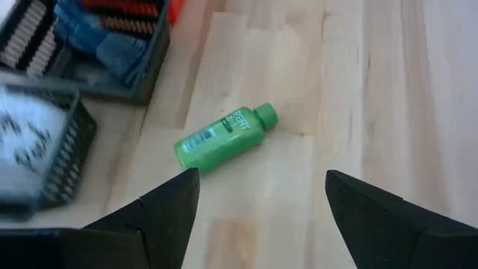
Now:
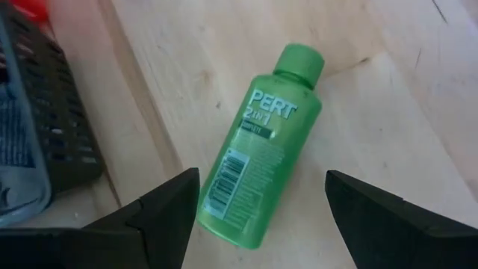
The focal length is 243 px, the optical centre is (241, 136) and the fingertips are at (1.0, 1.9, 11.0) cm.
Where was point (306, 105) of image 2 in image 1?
[254, 130]
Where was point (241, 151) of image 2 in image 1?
[214, 131]
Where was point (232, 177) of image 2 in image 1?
[202, 138]
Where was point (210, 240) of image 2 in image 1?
[173, 159]
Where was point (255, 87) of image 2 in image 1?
[239, 110]
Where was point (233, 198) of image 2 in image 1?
[196, 147]
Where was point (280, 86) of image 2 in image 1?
[249, 116]
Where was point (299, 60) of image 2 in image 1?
[266, 112]
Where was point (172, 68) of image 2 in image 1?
[213, 81]
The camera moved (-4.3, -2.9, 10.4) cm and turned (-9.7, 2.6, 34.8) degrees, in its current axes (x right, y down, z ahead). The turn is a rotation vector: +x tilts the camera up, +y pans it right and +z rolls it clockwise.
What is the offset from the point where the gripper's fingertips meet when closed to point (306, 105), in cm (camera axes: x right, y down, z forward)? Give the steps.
Same point in image 1: (254, 130)
Lens distortion: small
Without the rotation = (254, 130) rotated by (9.7, -2.6, -34.8) degrees = (226, 88)
Disparity in x = 226 - 306 = -80 px
Pixels from centre = 226 - 241 = -15 px
Depth = (focal length × move right - pixels from centre × move ahead) / disparity = (243 × (-4.3) - (-15) × 10.4) / (-80) = (-1044.9 - (-156)) / (-80) = -888.9 / (-80) = 11.1 cm
Right of the camera = (x - centre x) × depth / focal length = (306 - 241) × 11.1 / 243 = 3.0 cm
Down from the camera = (y - centre y) × depth / focal length = (105 - 136) × 11.1 / 243 = -1.4 cm
From the fingertips = (right, down, depth) - fingertips = (3.0, -1.4, 11.1) - (1.0, 1.9, 11.0) = (2.0, -3.3, 0.1) cm
Between the fingers? no
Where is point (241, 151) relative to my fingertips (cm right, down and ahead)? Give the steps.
Same point in image 1: (214, 131)
Lens distortion: small
Without the rotation = (214, 131) rotated by (9.7, -2.6, -34.8) degrees = (193, 112)
Disparity in x = 193 - 241 = -48 px
Pixels from centre = 193 - 241 = -48 px
Depth = (focal length × move right - pixels from centre × move ahead) / disparity = (243 × (-4.3) - (-48) × 10.4) / (-48) = (-1044.9 - (-499.2)) / (-48) = -545.7 / (-48) = 11.4 cm
Right of the camera = (x - centre x) × depth / focal length = (241 - 241) × 11.4 / 243 = 0.0 cm
Down from the camera = (y - centre y) × depth / focal length = (151 - 136) × 11.4 / 243 = 0.7 cm
From the fingertips = (right, down, depth) - fingertips = (0.0, 0.7, 11.4) - (1.0, 1.9, 11.0) = (-1.0, -1.2, 0.4) cm
Between the fingers? maybe
